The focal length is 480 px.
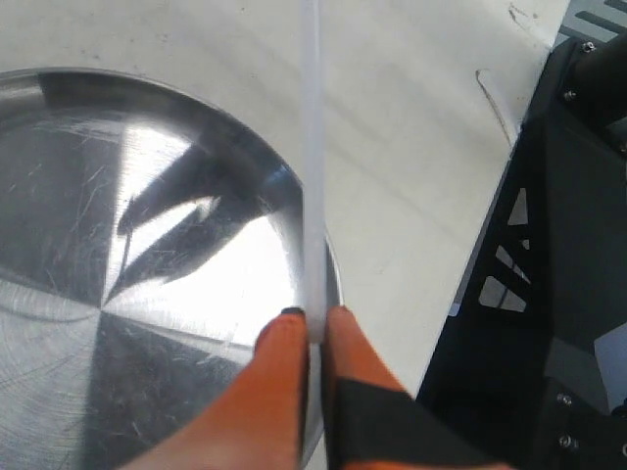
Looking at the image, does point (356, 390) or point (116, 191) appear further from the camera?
point (116, 191)

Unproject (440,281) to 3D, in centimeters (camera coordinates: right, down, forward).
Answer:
(8.4, 4.5, 31.5)

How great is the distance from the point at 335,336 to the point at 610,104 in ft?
1.186

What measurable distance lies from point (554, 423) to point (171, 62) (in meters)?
0.308

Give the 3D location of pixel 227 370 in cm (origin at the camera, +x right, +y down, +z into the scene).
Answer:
(-4.3, 8.1, 24.9)

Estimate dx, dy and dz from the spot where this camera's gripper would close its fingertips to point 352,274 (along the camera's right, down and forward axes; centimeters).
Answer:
(2.3, 0.6, 17.2)

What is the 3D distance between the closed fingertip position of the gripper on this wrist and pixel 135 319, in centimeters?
15.1

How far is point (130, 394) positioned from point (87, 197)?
99 millimetres

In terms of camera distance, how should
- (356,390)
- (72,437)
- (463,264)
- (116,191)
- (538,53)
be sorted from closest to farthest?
(356,390)
(72,437)
(116,191)
(463,264)
(538,53)

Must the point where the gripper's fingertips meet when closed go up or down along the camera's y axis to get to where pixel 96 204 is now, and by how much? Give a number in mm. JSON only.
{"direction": "up", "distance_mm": 36}

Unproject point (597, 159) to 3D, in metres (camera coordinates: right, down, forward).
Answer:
(0.225, -0.043, 0.385)

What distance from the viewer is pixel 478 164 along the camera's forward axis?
356mm

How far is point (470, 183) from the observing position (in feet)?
1.143

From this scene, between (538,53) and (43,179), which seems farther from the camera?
(538,53)

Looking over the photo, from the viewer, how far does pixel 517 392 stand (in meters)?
0.317

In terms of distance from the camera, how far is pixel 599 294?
412 mm

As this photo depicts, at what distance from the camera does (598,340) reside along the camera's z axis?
339 mm

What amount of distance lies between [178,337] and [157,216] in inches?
2.51

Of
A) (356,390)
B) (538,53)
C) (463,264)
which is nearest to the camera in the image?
(356,390)

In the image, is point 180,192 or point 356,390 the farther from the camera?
point 180,192

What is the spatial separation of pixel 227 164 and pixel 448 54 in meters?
0.205

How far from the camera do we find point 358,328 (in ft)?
0.339

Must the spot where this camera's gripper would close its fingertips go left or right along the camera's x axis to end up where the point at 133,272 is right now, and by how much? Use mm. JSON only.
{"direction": "left", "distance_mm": 92}

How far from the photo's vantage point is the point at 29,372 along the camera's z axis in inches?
8.62

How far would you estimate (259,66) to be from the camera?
0.305 metres

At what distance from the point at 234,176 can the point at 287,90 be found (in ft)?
0.238

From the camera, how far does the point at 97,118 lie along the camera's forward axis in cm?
25.5
